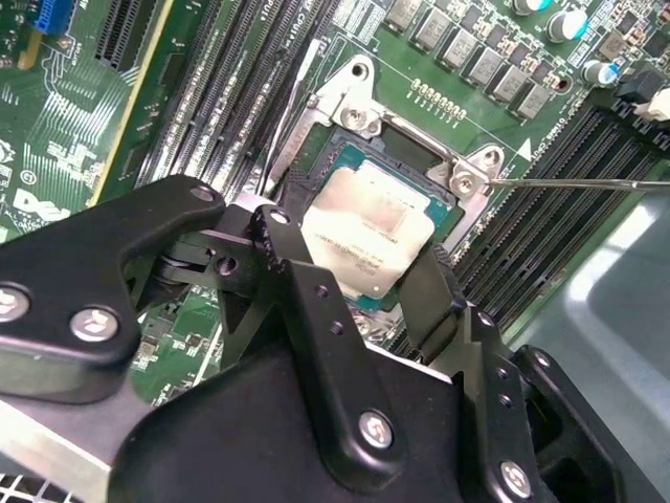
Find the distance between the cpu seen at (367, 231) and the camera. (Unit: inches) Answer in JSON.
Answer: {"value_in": 5.9}
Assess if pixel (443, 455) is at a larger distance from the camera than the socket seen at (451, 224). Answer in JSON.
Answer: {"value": false}
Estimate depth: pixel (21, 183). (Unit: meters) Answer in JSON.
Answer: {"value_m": 0.147}
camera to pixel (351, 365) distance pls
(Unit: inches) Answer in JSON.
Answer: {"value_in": 2.9}
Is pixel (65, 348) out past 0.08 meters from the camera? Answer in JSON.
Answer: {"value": false}
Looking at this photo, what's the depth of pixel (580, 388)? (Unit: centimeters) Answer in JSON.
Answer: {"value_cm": 15.2}
